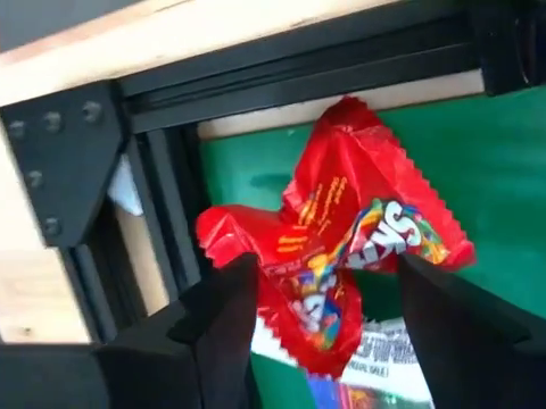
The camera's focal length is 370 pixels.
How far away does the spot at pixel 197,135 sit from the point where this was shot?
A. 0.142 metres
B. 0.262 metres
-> A. 0.142 metres
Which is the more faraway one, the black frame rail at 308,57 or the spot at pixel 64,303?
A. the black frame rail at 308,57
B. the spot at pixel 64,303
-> B. the spot at pixel 64,303
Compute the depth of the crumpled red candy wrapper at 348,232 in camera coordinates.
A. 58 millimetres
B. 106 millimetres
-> B. 106 millimetres
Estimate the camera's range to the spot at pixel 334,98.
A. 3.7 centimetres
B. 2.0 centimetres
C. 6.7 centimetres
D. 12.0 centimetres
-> D. 12.0 centimetres
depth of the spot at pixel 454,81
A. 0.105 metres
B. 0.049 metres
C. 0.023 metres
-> A. 0.105 metres
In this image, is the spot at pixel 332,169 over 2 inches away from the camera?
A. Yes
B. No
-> A. Yes
